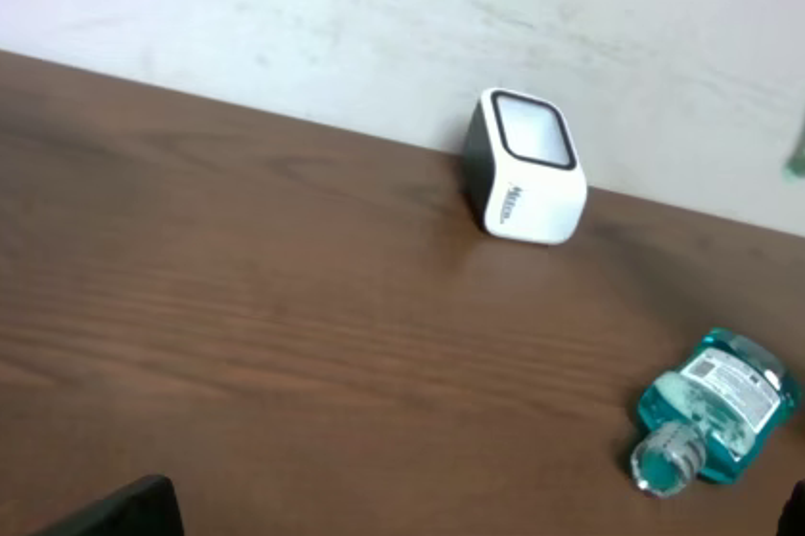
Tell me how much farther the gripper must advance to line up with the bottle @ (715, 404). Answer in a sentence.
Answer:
Projected onto the approach axis, the distance from the fingertips to the bottle @ (715, 404) comes to 22.8 cm.
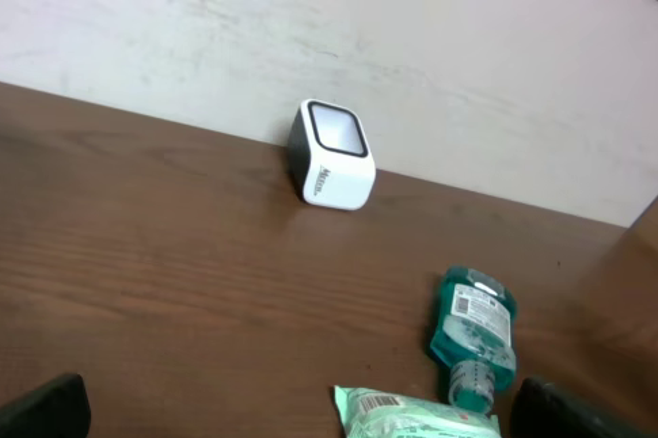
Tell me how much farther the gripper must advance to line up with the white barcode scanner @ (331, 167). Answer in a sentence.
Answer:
Projected onto the approach axis, the distance from the fingertips to the white barcode scanner @ (331, 167) comes to 40.7 cm.
